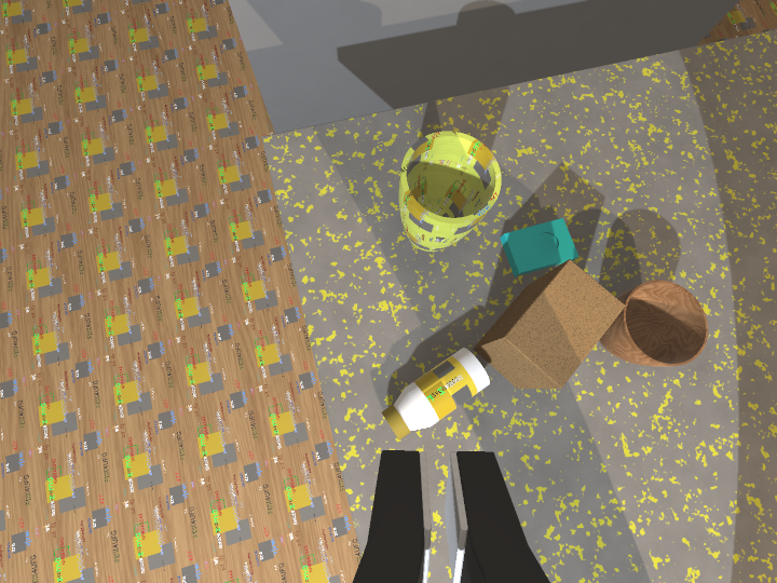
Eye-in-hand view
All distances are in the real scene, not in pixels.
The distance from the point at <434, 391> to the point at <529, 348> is 9.5 centimeters.
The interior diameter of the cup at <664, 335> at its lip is 7.5 centimeters.
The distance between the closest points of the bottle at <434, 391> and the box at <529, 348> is 1.3 centimeters.
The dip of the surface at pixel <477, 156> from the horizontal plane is 89 deg.
